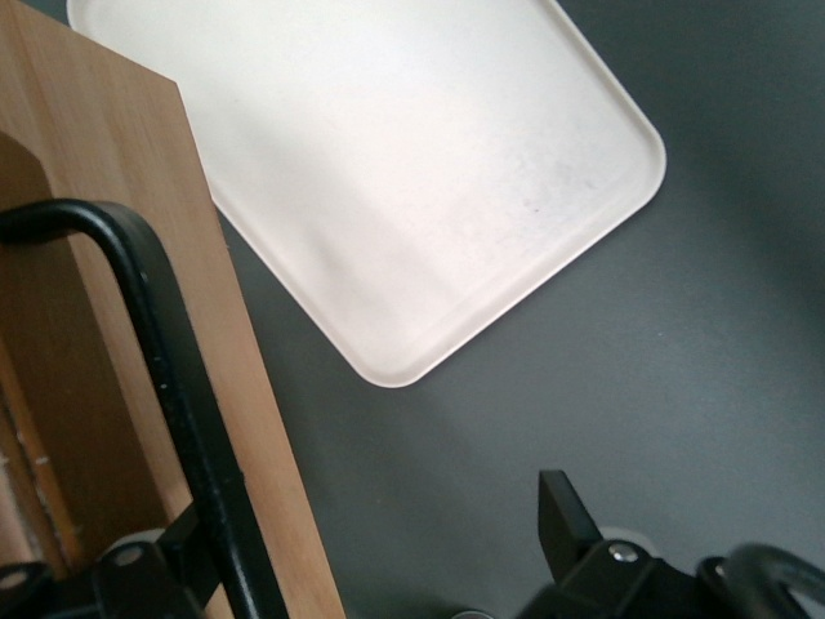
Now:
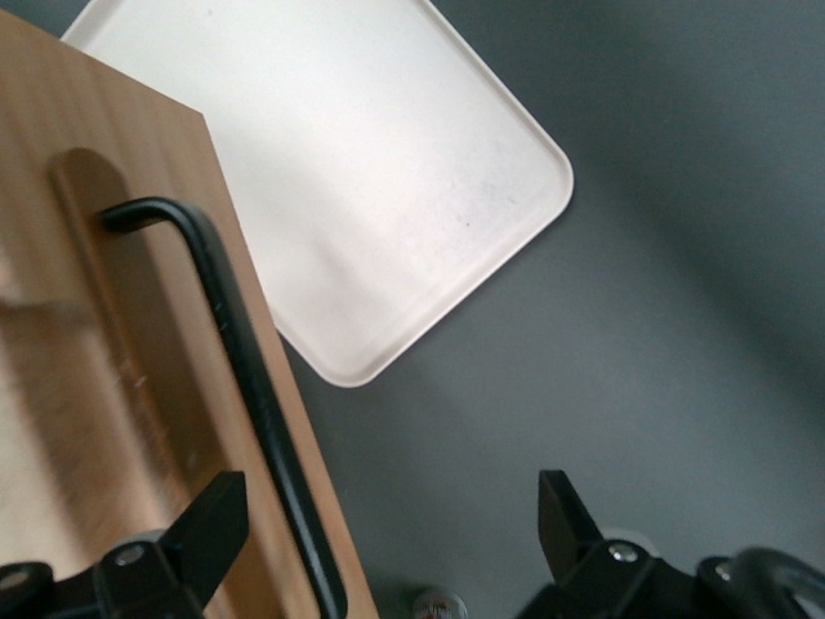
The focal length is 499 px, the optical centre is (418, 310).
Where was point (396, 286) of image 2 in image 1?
[450, 277]
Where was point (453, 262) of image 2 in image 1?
[516, 252]
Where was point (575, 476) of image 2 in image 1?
[638, 497]
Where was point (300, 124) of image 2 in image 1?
[349, 85]
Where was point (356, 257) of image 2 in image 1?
[406, 242]
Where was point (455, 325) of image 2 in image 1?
[514, 324]
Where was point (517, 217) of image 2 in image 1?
[595, 204]
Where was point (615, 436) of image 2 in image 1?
[687, 455]
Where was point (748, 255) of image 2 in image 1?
out of view
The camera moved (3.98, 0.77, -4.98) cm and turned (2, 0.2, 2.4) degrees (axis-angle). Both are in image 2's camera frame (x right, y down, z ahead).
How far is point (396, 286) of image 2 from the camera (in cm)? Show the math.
Match in image 1: (450, 277)
Lens distortion: small
With the camera's turn undone = (450, 277) rotated by (-2, -0.2, -2.4) degrees = (447, 293)
Disparity in x = 447 - 396 = 51 px
Pixels from centre = 447 - 418 = 29 px
Depth = (focal length · move right - pixels from centre · move ahead) / disparity = (499 · 3.98 - 29 · (-4.98)) / 51 = (1986.02 - (-144.42)) / 51 = 2130.44 / 51 = 41.8 cm
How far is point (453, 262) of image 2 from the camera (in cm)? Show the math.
Match in image 1: (516, 252)
Lens distortion: small
With the camera's turn undone = (516, 252) rotated by (-2, -0.2, -2.4) degrees = (512, 266)
Disparity in x = 512 - 453 = 59 px
Pixels from centre = 512 - 418 = 94 px
Depth = (focal length · move right - pixels from centre · move ahead) / disparity = (499 · 3.98 - 94 · (-4.98)) / 59 = (1986.02 - (-468.12)) / 59 = 2454.14 / 59 = 41.6 cm
